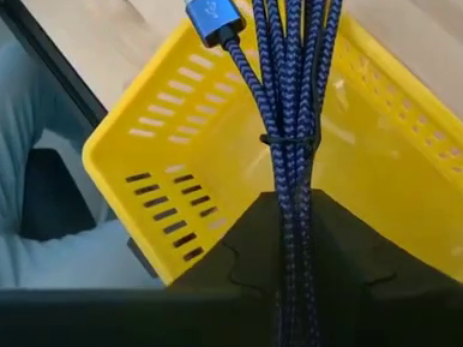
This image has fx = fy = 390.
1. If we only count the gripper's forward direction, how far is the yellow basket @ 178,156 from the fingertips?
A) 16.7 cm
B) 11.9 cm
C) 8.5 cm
C
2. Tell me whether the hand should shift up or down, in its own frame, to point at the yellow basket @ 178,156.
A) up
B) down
B
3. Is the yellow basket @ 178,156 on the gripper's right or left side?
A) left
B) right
A
